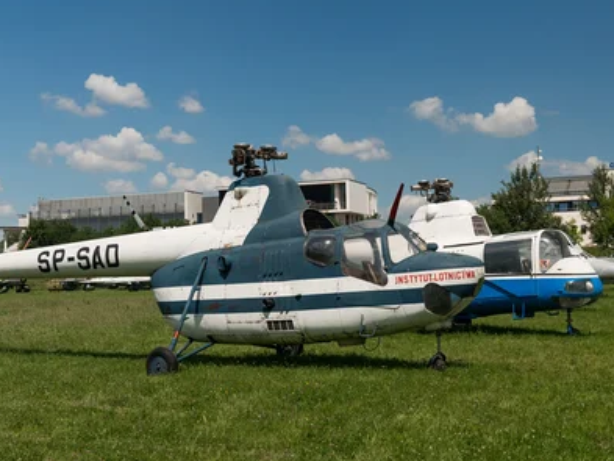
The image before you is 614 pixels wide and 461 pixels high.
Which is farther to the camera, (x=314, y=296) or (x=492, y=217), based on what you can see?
(x=492, y=217)

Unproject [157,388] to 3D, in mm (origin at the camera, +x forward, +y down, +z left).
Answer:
(11561, 2691, 2550)

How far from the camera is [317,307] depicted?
42.0 ft

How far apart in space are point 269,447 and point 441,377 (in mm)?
4714

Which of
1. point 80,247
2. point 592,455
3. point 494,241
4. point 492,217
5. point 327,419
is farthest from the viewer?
point 492,217

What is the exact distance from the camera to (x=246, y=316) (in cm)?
1354

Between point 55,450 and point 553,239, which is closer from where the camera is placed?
point 55,450

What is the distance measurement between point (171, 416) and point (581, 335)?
42.5ft

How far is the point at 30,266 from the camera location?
16396mm

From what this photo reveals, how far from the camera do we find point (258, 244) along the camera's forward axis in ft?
45.6

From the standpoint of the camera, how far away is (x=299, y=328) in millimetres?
13042

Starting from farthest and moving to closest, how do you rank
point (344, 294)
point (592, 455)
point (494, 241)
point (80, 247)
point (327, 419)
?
1. point (494, 241)
2. point (80, 247)
3. point (344, 294)
4. point (327, 419)
5. point (592, 455)

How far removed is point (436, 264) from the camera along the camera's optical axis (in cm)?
1195

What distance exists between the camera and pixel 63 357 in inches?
626

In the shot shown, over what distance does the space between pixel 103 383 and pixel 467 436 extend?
7074 millimetres

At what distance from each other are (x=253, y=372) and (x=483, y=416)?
5.14 meters

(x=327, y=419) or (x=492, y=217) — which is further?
(x=492, y=217)

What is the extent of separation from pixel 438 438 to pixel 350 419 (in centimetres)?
146

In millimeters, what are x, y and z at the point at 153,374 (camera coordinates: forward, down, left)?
(13096, 2775, 2946)

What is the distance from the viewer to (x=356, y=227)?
42.9 ft

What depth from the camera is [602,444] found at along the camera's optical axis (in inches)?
290

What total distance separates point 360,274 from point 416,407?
3.61 metres

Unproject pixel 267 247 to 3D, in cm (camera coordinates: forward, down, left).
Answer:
(1365, 35, 78)
